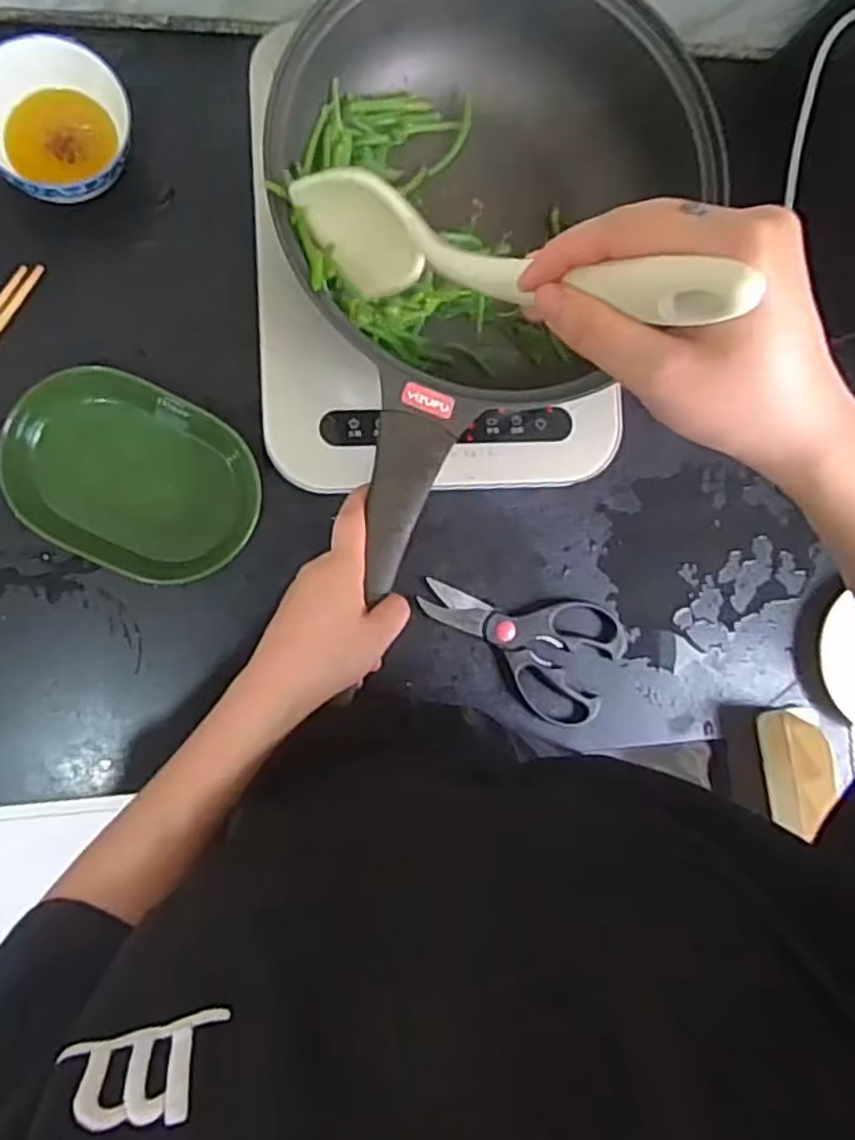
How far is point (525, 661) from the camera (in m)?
0.625
